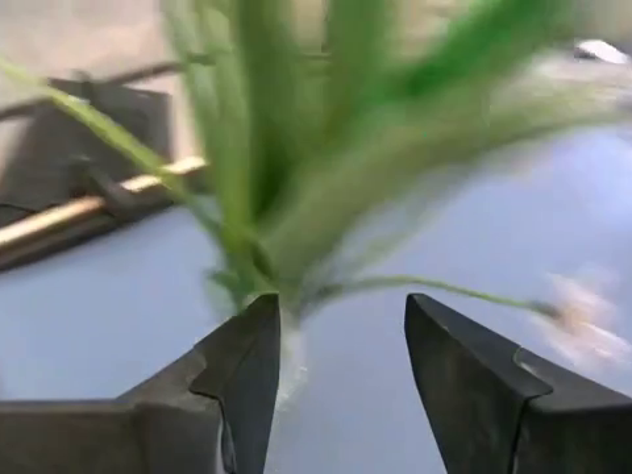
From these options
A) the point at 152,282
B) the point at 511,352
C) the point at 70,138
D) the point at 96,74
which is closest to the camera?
the point at 511,352

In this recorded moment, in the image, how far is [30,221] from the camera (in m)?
0.318

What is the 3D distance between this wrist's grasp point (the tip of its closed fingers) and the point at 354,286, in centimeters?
25.6

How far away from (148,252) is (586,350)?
1.249 ft

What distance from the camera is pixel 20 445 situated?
0.115 ft

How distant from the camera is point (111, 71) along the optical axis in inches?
69.94

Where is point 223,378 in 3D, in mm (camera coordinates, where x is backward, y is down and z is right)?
(-63, 21, -14)

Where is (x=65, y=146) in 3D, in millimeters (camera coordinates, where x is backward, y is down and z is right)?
(-734, -158, -442)

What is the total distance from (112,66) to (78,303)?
1.832 meters

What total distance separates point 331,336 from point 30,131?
713mm

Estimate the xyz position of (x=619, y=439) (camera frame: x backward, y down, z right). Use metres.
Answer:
(-0.043, 0.020, 0.031)

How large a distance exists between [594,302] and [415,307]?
0.394 metres

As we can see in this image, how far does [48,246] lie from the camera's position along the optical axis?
307mm

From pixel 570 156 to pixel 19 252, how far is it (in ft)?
1.996

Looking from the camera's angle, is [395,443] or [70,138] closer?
[395,443]

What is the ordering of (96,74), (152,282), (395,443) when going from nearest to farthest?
(395,443) → (152,282) → (96,74)

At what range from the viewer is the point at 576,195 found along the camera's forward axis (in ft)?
1.655

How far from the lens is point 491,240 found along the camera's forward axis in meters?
0.431

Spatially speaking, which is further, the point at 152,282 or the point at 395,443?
the point at 152,282

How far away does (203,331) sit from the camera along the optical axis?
31.0cm

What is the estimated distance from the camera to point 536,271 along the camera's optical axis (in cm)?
41.8

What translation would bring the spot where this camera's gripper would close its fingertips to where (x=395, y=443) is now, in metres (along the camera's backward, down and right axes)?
(-0.182, 0.121, 0.047)

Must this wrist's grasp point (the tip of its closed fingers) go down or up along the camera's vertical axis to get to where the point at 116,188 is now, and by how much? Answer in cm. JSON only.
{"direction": "up", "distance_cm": 5.8}

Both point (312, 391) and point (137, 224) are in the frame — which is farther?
point (137, 224)

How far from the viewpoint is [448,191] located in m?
0.463

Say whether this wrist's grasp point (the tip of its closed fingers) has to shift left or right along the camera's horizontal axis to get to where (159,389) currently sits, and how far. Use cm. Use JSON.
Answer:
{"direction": "left", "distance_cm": 2.9}

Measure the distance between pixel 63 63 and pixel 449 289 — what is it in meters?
1.962
